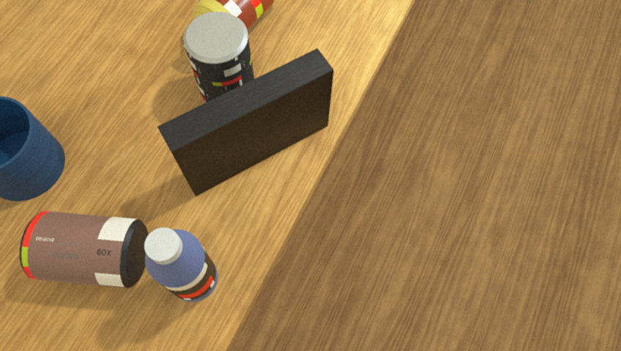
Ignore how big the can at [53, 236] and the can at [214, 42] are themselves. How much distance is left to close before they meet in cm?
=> 18 cm.
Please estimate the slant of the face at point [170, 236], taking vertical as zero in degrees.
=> 90 degrees.
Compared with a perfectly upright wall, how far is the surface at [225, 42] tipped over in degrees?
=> 90 degrees.
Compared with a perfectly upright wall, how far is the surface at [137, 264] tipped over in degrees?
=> 0 degrees.
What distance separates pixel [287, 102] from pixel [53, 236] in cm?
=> 28 cm.
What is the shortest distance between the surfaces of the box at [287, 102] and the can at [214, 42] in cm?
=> 5 cm.
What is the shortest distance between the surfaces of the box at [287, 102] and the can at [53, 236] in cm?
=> 6 cm.
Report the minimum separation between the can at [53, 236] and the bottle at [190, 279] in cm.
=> 3 cm.
